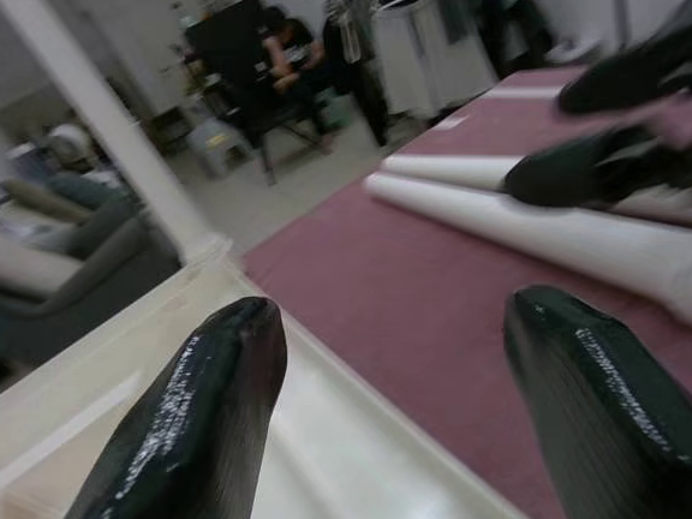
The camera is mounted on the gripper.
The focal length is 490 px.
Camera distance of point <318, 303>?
0.431 metres
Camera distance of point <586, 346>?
0.069 metres
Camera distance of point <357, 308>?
0.395 metres
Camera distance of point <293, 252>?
0.549 metres
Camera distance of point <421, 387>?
0.288 metres
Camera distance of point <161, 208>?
0.472 metres
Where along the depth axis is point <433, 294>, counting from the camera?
0.363 metres
